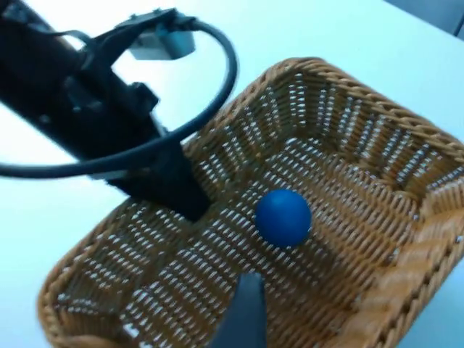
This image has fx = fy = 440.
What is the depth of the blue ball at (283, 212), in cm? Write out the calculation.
Real span ≈ 4.8 cm
Edges: (283, 189), (283, 246)
Span in pixels = 246 - 189 = 57 px
Depth = focal length * real span / span in pixels = 440 * 4.8 / 57 = 37.1 cm
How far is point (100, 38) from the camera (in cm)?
27.6
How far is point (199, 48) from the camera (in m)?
0.59
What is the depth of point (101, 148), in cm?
27.7
